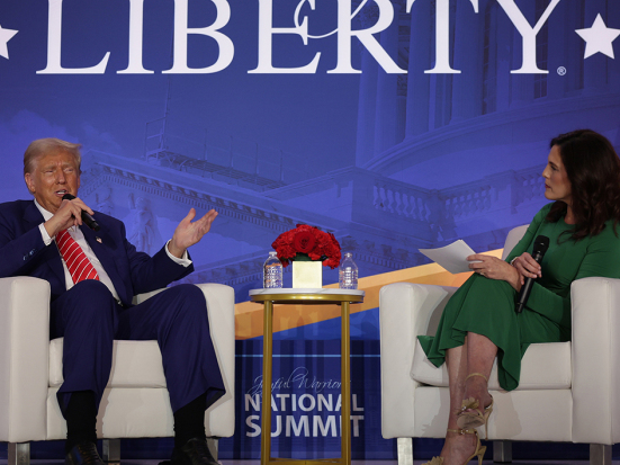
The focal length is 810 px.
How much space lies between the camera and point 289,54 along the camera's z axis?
13.0 feet

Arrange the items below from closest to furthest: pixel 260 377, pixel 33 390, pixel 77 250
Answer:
pixel 33 390, pixel 77 250, pixel 260 377

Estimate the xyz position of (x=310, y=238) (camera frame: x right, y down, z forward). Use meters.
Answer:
(0.00, 0.02, 2.94)

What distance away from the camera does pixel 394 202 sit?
3.86 m

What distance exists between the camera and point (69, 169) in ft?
9.94

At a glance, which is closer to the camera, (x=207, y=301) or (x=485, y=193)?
(x=207, y=301)

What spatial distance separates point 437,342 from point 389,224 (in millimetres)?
1276

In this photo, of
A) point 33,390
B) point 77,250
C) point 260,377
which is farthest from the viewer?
point 260,377

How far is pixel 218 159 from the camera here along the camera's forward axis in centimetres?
387

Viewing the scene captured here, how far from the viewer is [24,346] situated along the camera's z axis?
245cm

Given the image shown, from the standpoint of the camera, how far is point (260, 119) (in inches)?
154

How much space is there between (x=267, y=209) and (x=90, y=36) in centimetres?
123

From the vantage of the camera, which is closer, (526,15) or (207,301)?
(207,301)

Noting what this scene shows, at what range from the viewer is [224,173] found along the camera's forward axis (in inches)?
152

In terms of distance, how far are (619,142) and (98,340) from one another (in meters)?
2.62

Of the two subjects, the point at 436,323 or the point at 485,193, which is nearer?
the point at 436,323

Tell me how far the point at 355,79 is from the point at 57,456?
86.8 inches

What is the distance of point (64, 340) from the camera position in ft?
8.17

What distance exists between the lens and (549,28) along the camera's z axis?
396 cm

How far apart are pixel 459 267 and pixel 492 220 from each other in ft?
4.04

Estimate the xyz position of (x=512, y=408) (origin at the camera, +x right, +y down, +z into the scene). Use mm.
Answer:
(653, 567, 2623)

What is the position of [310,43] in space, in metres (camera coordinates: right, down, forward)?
(0.00, -0.93, 3.96)

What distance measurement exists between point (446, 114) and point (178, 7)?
55.6 inches
